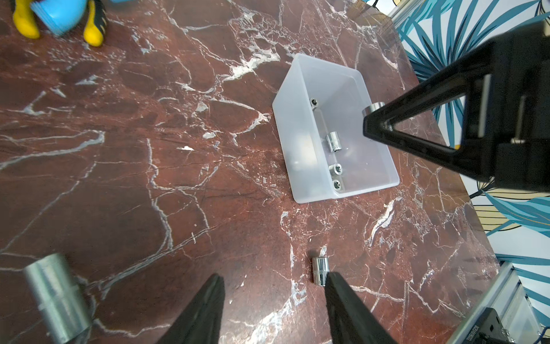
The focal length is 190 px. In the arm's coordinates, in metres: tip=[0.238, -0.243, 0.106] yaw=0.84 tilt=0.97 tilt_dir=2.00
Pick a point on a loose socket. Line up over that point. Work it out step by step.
Loose socket: at (320, 271)
Where the gripper would land: (221, 269)
Gap right in the image: about 0.102 m
Gap up in the image: about -0.004 m
Image right, in the arm's axes = (cos(yaw), sin(yaw)) = (cos(0.84), sin(0.84)) = (0.667, 0.745)
Image up, in the arm's axes = (-sin(yaw), cos(yaw)) = (-0.745, 0.667)
Move = gap right * image right + gap up * image up = 0.102 * (0.667, 0.745) + (-0.004) * (-0.745, 0.667) = (0.071, 0.073) m
New position = tip + move = (0.238, -0.243) + (0.071, 0.073) = (0.309, -0.170) m
Distance to move = sqrt(0.071^2 + 0.073^2) = 0.102 m
Lined up already (within 0.02 m)? 0.102 >= 0.02, so no
